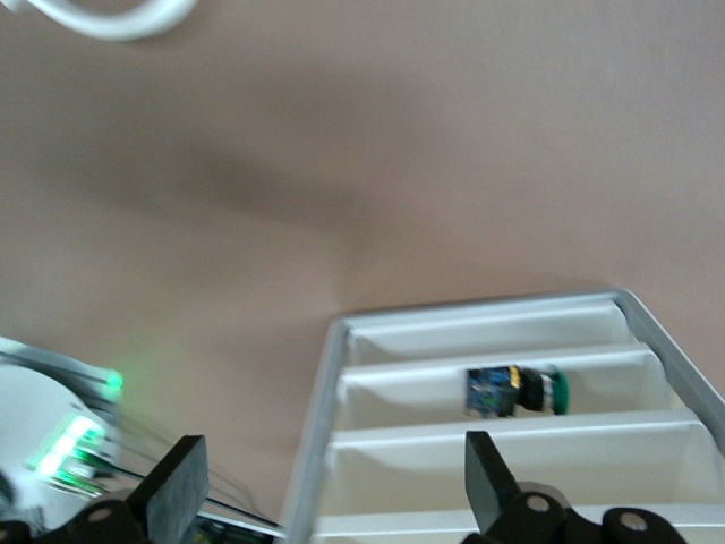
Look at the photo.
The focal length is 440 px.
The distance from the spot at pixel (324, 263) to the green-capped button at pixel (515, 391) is 0.209 m.
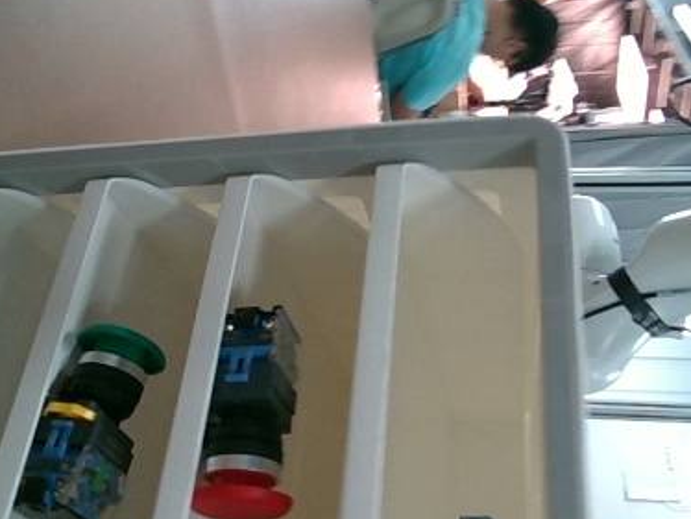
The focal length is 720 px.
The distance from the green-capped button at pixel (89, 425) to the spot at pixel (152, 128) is 0.333 m.
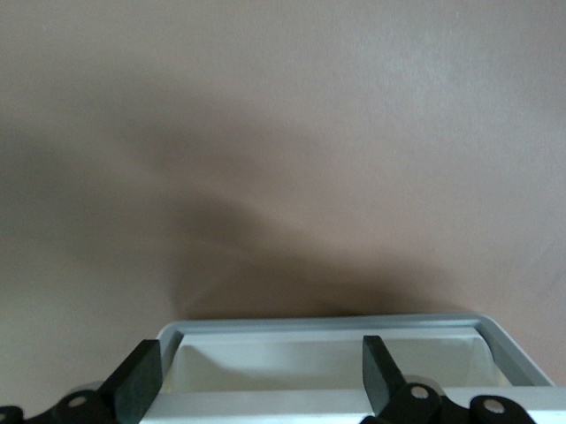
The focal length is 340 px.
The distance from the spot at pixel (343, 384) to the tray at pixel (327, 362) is 0.025 m.
